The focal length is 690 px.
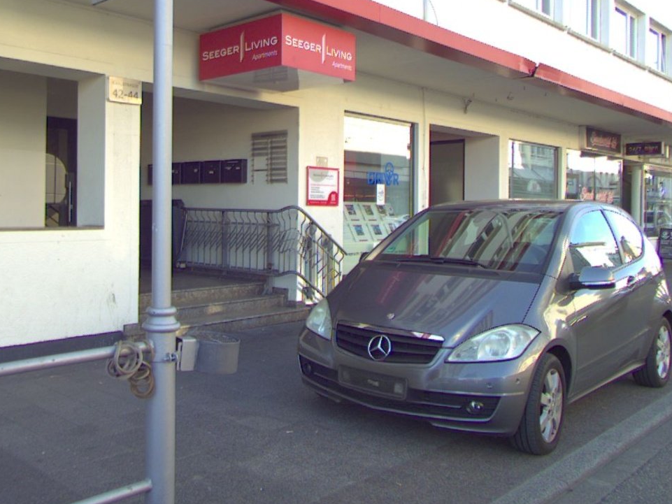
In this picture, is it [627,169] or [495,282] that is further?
[627,169]

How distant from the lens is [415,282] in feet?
16.6

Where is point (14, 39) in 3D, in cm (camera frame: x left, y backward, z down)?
(285, -572, -183)

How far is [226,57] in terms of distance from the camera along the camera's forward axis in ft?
23.4

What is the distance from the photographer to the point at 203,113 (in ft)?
33.3

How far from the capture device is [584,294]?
5.21 metres

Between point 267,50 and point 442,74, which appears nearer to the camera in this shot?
point 267,50

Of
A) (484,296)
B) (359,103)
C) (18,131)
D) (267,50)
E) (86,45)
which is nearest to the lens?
(484,296)

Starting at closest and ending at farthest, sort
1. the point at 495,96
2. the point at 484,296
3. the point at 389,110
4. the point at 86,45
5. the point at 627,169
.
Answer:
the point at 484,296 < the point at 86,45 < the point at 389,110 < the point at 495,96 < the point at 627,169

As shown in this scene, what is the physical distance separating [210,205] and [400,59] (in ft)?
10.6

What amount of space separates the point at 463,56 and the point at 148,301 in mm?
5096

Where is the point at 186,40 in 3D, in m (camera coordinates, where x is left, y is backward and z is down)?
(0.59, -2.65, -0.81)

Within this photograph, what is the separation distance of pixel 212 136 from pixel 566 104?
7.66 m

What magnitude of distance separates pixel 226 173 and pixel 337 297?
4777 mm

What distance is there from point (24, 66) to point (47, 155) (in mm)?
2250

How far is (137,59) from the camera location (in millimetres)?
6854

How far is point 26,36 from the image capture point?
5.83 m

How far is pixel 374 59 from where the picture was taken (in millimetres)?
9579

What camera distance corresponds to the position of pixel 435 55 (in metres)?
9.42

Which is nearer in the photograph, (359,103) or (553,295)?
(553,295)

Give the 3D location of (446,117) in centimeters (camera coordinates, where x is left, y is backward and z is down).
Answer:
(-180, -1211, -218)

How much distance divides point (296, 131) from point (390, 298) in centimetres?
463

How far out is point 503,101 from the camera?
13.8 metres
